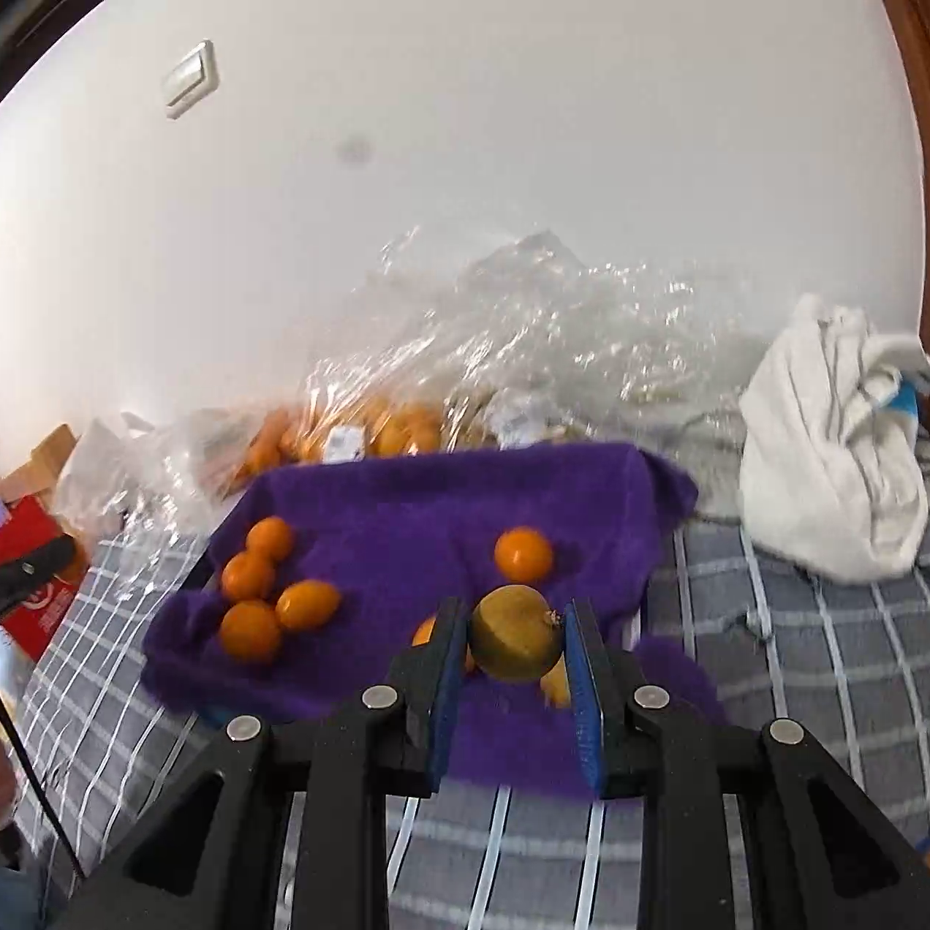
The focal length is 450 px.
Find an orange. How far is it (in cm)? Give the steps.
Position in the image: (524, 556)
Opposite edges: (494, 555), (553, 555)
Apparent size = 553 - 494 = 59 px
Real size ≈ 3.4 cm
Depth = focal length * real size / apparent size = 450 * 3.4 / 59 = 25.9 cm
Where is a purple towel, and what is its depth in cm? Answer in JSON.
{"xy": [402, 532], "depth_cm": 32.4}
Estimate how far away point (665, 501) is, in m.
0.284
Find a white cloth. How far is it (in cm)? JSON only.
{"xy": [828, 483], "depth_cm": 19.5}
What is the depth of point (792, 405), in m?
0.227
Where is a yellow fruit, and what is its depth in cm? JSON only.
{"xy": [515, 632], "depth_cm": 11.5}
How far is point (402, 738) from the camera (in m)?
0.071
